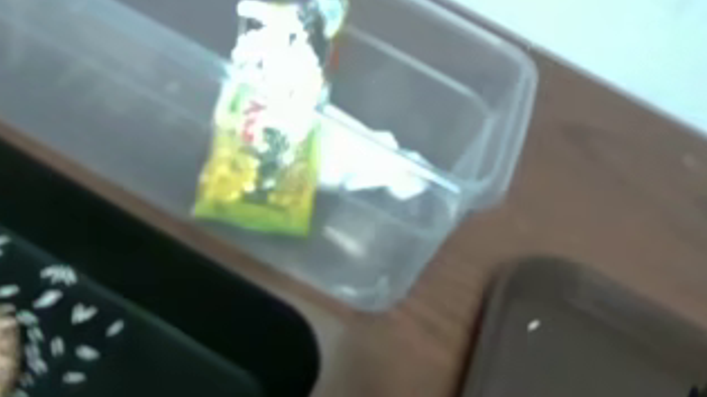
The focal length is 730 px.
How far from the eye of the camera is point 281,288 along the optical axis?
342mm

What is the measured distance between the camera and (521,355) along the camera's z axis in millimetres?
363

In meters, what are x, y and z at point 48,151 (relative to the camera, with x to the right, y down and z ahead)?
(-0.147, -0.023, 0.346)

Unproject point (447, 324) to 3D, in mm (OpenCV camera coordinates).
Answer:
(46, 61, 362)

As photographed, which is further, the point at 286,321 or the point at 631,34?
the point at 631,34

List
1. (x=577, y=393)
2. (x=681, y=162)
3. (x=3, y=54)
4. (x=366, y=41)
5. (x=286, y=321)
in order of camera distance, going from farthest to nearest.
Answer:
(x=681, y=162)
(x=366, y=41)
(x=577, y=393)
(x=3, y=54)
(x=286, y=321)

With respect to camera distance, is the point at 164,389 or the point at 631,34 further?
the point at 631,34

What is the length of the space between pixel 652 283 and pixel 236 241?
256 millimetres

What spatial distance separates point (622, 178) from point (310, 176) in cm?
30.0

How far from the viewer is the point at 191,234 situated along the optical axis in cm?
34.5

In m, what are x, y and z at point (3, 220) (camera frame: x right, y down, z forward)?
(-0.148, 0.009, 0.305)

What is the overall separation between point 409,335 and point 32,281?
0.554 ft

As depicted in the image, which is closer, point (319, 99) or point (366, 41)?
point (319, 99)

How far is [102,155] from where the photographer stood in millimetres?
340

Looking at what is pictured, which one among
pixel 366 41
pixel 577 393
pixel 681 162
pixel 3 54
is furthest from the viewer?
pixel 681 162

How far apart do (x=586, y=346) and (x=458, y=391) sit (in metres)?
0.086

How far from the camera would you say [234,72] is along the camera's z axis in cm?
27.3

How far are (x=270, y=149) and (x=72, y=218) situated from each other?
0.085 metres

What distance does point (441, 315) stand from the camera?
1.201ft

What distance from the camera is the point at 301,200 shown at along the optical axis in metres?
0.309

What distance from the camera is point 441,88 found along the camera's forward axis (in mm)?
387

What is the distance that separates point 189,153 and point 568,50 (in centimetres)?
39.3

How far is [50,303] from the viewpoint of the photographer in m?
0.291
